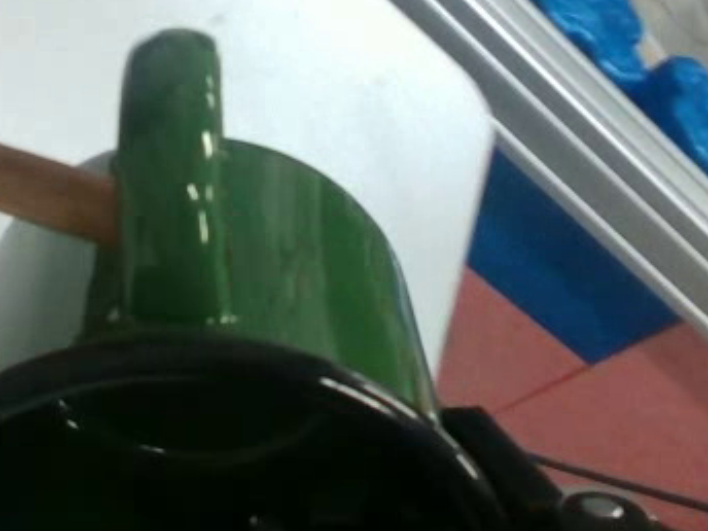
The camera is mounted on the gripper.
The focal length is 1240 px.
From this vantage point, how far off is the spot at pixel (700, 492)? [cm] 112.4
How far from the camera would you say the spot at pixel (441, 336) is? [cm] 48.9
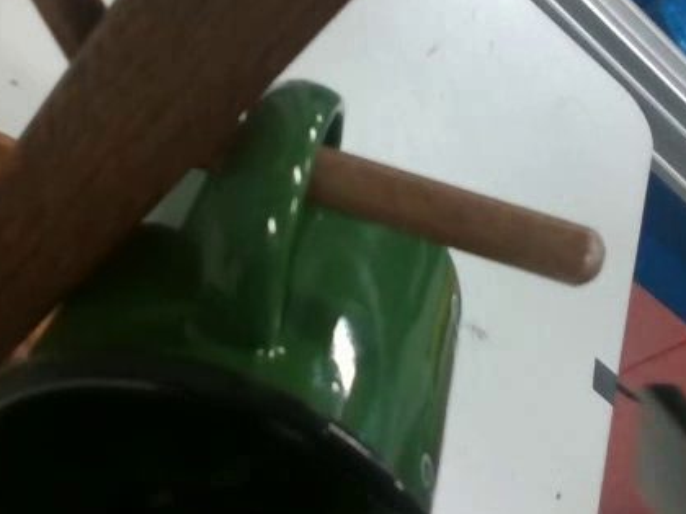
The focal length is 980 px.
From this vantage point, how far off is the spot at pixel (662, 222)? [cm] 87.2
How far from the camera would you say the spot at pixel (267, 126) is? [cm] 15.0
